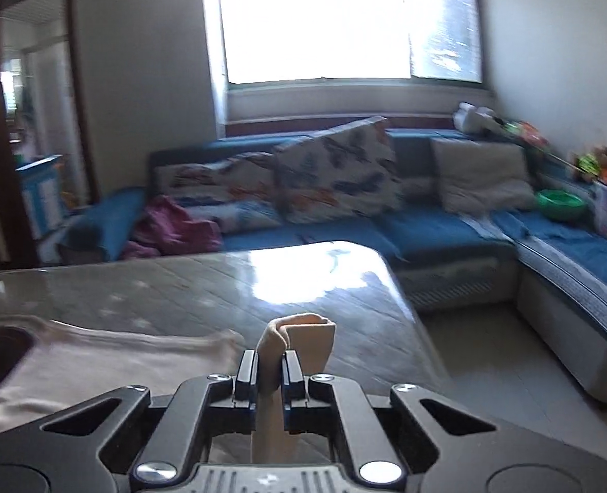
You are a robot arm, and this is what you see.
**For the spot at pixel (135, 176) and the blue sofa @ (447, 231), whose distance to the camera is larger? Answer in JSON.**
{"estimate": "spot at pixel (135, 176)"}

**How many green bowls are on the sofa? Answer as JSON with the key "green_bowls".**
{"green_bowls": 1}

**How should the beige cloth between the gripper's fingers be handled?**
Keep a steady grip on the pinched fold and lift it slowly so the cloth doesn't slip or drag.

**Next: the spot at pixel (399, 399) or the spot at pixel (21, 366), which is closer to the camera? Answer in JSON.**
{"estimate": "spot at pixel (399, 399)"}

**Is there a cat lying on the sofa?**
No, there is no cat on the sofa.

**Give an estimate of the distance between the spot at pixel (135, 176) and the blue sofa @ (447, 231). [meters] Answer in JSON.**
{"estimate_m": 1.67}

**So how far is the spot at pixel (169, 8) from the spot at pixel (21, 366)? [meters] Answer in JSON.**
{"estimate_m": 2.00}

